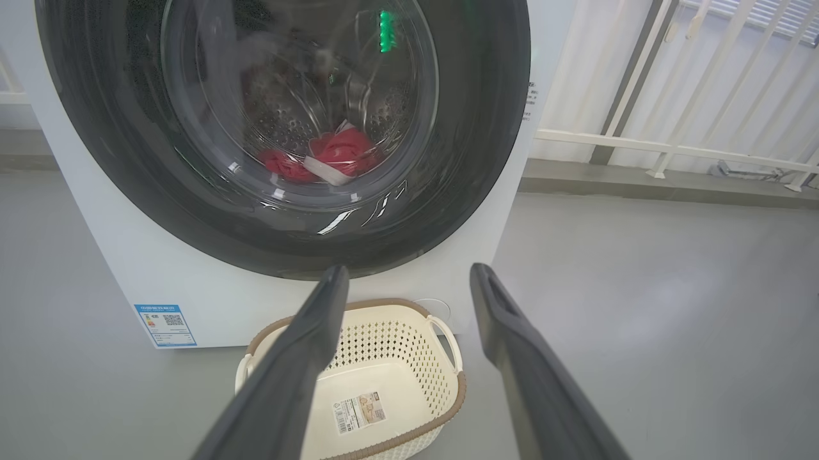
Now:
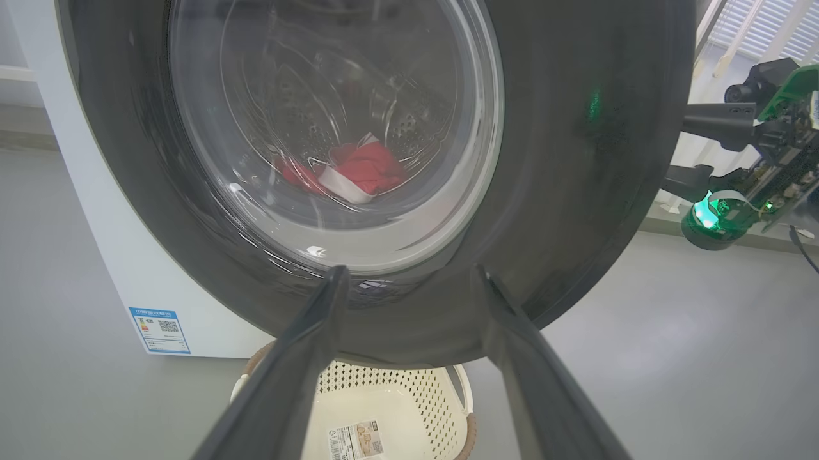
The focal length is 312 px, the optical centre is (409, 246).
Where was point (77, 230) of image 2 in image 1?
[76, 243]
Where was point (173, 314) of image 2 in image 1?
[176, 308]
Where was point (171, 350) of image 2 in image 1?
[178, 343]
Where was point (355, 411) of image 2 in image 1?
[357, 384]
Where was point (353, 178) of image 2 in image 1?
[332, 164]
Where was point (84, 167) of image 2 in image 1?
[79, 173]
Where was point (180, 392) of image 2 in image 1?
[191, 381]
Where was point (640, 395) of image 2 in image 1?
[629, 350]
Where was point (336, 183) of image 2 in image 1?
[317, 170]
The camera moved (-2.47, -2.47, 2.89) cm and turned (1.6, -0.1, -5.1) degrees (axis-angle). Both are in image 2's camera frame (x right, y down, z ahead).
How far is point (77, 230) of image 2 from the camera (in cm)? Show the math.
In image 1: (76, 243)
Lens distortion: too large to triangulate
Depth by eye ≈ 75.4 cm
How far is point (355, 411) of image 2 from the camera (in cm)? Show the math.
In image 1: (357, 384)
Lens distortion: small
With the camera's turn undone = (357, 384) rotated by (-1.6, 0.1, 5.1) degrees = (344, 389)
Shift in y = 389 - 411 = -22 px
Pixels from centre = 389 - 246 = 143 px
Depth = (focal length × move down - pixels from centre × move ahead) / shift = (312 × (-2.47) - 143 × 2.89) / (-22) = (-770.64 - 413.27) / (-22) = -1183.91 / (-22) = 53.8 cm
